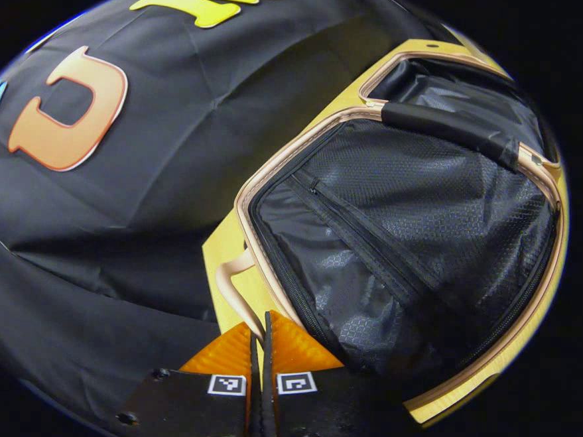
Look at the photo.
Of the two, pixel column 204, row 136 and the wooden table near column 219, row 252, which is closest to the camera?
pixel column 204, row 136
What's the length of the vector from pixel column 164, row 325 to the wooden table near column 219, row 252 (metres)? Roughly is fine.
about 0.24 m
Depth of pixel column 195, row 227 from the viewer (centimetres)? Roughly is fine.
about 39 cm
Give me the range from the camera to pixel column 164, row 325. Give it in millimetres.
about 346 mm
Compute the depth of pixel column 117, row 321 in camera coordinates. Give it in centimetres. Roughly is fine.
about 27 cm
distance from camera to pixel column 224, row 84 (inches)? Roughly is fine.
about 11 in
